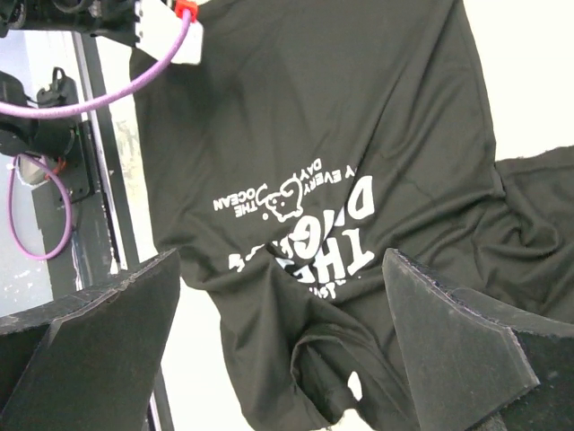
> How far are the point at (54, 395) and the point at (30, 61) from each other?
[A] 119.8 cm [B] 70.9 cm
[B]
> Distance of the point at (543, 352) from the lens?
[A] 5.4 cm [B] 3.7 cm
[A]
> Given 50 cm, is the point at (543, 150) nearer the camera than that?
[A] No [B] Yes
[B]
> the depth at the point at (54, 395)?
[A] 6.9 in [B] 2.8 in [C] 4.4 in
[B]
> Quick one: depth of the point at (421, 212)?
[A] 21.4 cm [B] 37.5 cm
[B]
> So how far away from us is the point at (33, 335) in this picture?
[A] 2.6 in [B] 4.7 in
[A]
